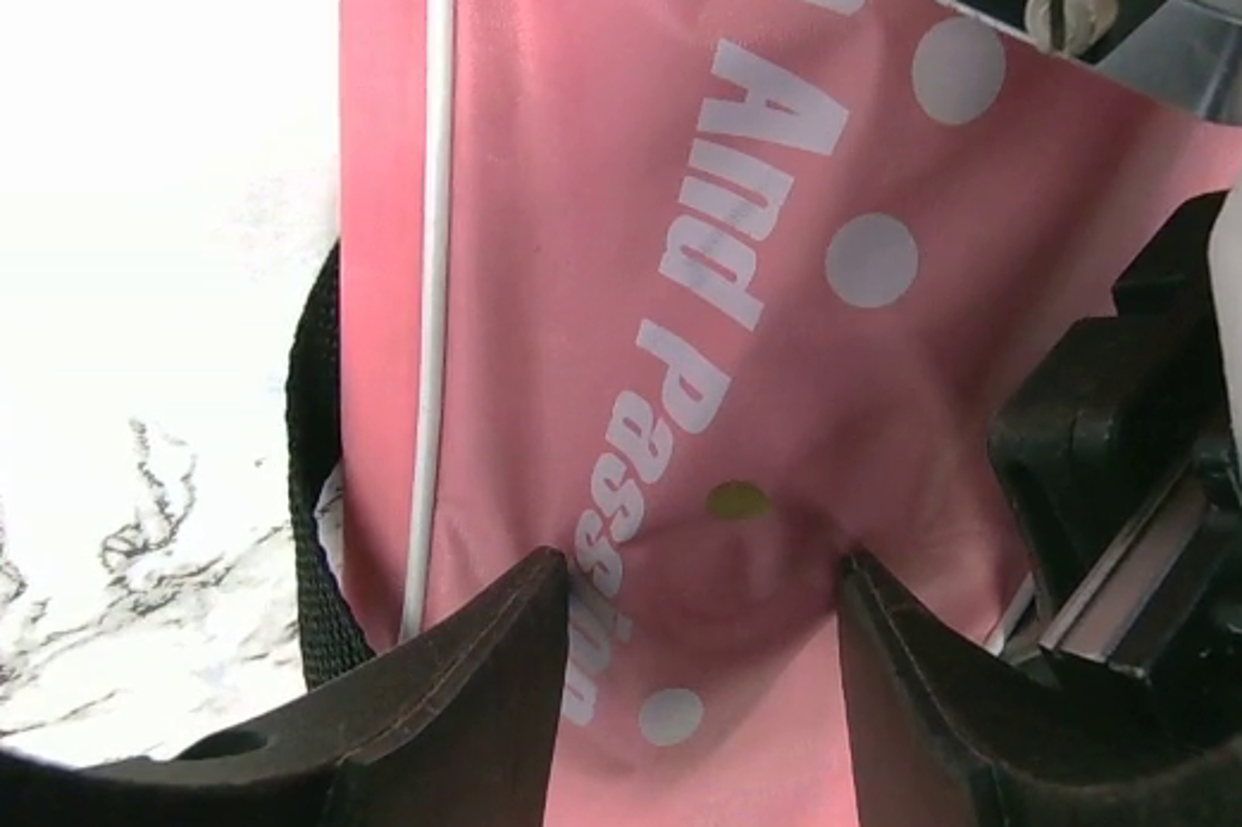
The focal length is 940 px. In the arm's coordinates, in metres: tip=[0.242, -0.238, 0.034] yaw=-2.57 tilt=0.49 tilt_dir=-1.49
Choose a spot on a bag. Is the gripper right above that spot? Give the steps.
Bag: at (749, 225)
Going straight down, the gripper lands at: (703, 569)
Offset right in the image: about 0.008 m
Offset up in the image: about 0.054 m
Image right, in the arm's axes = (cos(yaw), sin(yaw)) = (cos(-2.57), sin(-2.57)) = (-0.841, -0.541)
Image up, in the arm's axes = (-sin(yaw), cos(yaw)) = (0.541, -0.841)
Move = offset right * image right + offset up * image up = 0.008 * (-0.841, -0.541) + 0.054 * (0.541, -0.841) = (0.022, -0.050) m
Goal = tip + move = (0.242, -0.238) + (0.022, -0.050) = (0.264, -0.288) m
Distance to move = sqrt(0.022^2 + (-0.050)^2) = 0.055 m
Lined up (within 0.02 m)? 0.055 >= 0.02, so no
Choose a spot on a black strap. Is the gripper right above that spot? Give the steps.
Black strap: at (332, 637)
Going straight down, the gripper lands at: (703, 569)
Offset right in the image: about -0.060 m
Offset up in the image: about -0.014 m
Image right, in the arm's axes = (cos(yaw), sin(yaw)) = (cos(-2.57), sin(-2.57)) = (-0.841, -0.541)
Image up, in the arm's axes = (-sin(yaw), cos(yaw)) = (0.541, -0.841)
Move = offset right * image right + offset up * image up = -0.060 * (-0.841, -0.541) + (-0.014) * (0.541, -0.841) = (0.043, 0.044) m
Goal = tip + move = (0.242, -0.238) + (0.043, 0.044) = (0.285, -0.194) m
Distance to move = sqrt(0.043^2 + 0.044^2) = 0.062 m
Lined up (within 0.02 m)? 0.062 >= 0.02, so no
